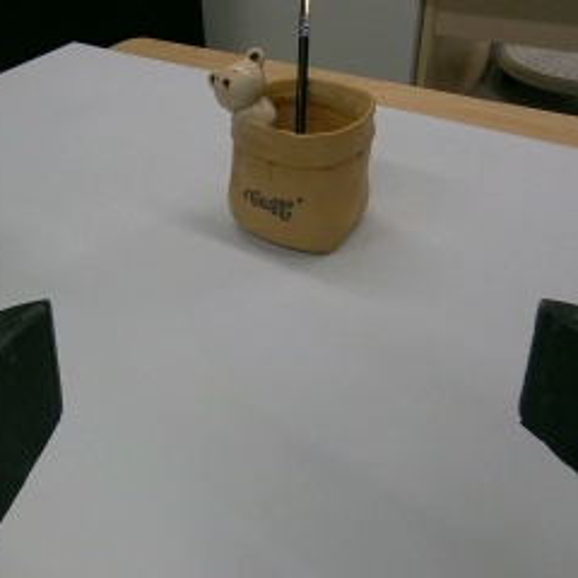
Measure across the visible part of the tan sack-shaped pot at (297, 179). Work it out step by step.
Physical size ≈ 7.3 cm
Edge pixels: (234, 158), (366, 171)
Apparent size = sqrt((366 - 234)^2 + (171 - 158)^2) = 133 px
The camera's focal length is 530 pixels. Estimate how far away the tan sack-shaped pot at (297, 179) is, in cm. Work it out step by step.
Depth = focal length * physical size / apparent size = 530 * 7.3 / 133 = 29.1 cm
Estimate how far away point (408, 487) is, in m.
0.20
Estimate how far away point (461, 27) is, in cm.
133.6
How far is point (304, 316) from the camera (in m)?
0.27
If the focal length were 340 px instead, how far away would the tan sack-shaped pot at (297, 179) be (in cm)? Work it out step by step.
Depth = focal length * physical size / apparent size = 340 * 7.3 / 133 = 18.7 cm
